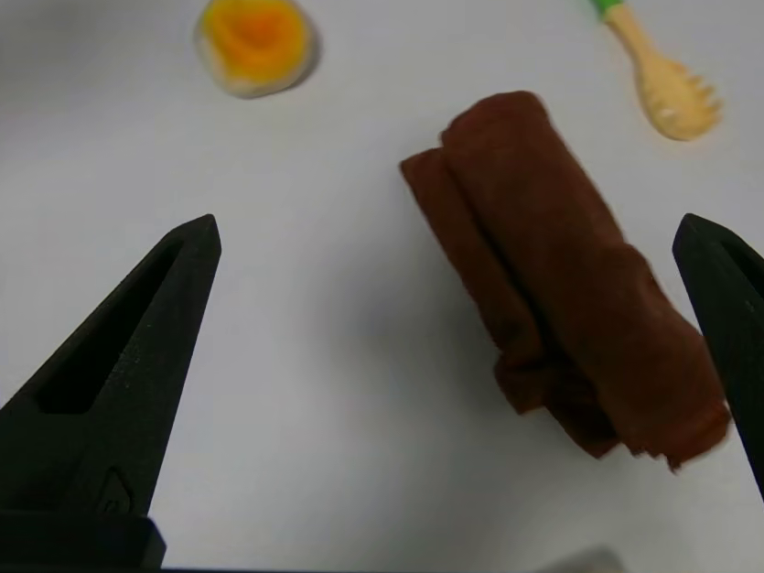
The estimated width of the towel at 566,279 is 79 millimeters.
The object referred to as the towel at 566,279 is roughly 199 millimeters long.
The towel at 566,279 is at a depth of 276 millimeters.
